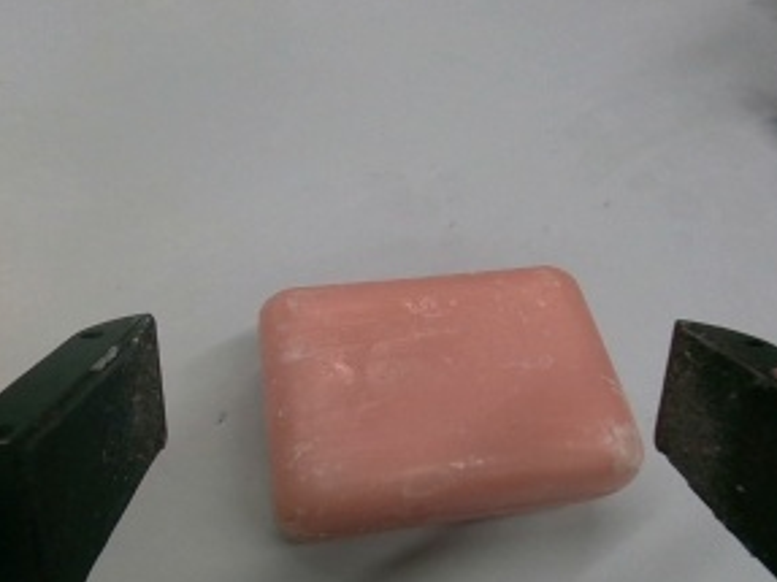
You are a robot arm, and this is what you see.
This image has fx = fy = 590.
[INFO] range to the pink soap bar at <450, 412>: 12 centimeters
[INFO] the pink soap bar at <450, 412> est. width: 5 centimeters
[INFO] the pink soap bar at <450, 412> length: 7 centimeters
